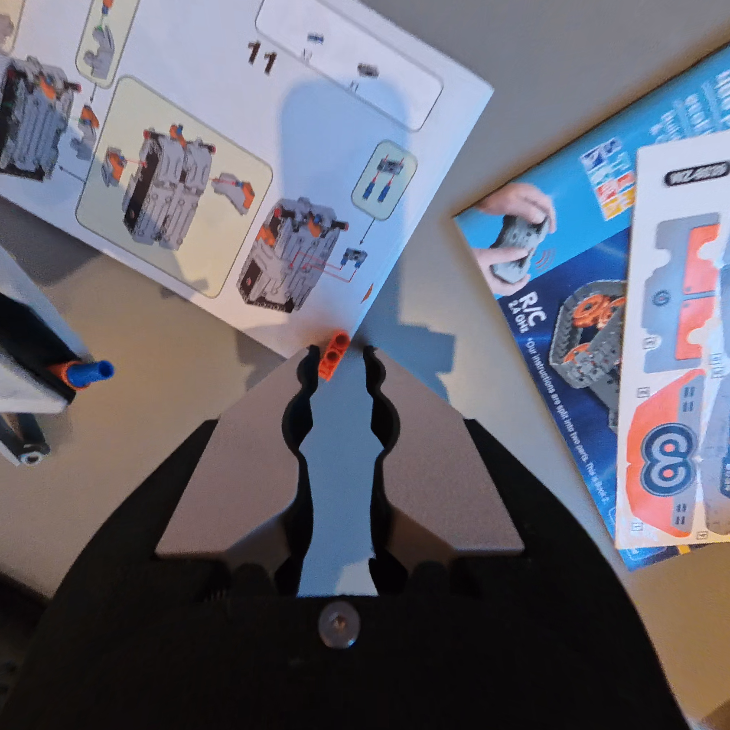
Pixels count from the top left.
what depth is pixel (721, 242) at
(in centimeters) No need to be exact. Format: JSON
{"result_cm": 14}
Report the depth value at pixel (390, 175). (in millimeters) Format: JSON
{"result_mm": 141}
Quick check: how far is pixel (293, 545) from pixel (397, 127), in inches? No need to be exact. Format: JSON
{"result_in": 6}
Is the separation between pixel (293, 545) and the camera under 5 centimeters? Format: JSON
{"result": false}
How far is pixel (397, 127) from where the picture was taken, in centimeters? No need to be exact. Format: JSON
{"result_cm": 14}
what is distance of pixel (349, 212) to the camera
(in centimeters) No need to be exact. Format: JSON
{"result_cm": 14}
